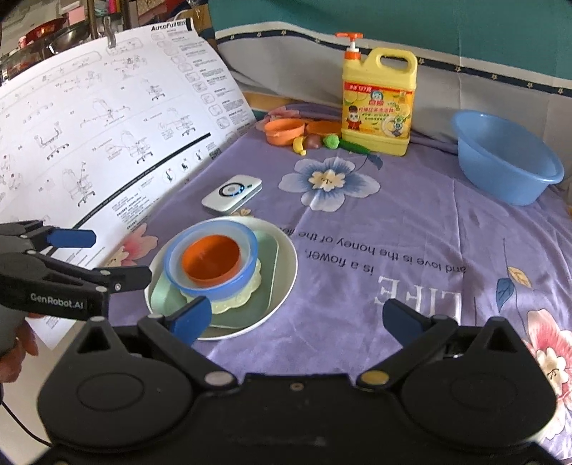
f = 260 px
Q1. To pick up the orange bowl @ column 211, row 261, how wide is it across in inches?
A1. Just about 2.5 in.

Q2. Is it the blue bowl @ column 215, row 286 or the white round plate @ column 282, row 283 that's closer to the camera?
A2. The nearer one is the blue bowl.

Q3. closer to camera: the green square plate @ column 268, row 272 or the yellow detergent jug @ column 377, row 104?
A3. The green square plate, by the look of it.

